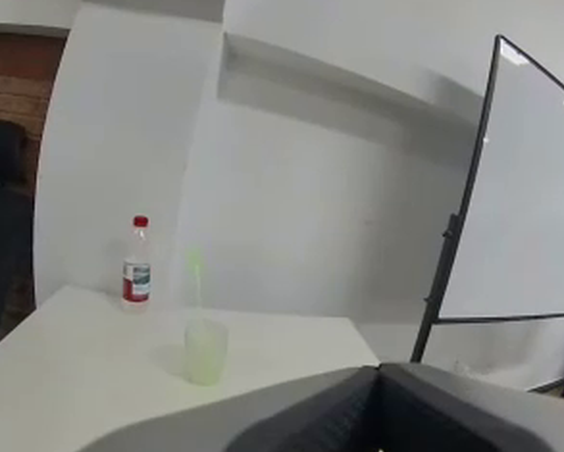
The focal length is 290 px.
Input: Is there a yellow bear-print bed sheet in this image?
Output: no
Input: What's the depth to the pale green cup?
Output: The pale green cup is at a depth of 19.6 in.
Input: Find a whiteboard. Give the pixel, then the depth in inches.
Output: <532, 193>, 29.5 in
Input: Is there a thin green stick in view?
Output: yes
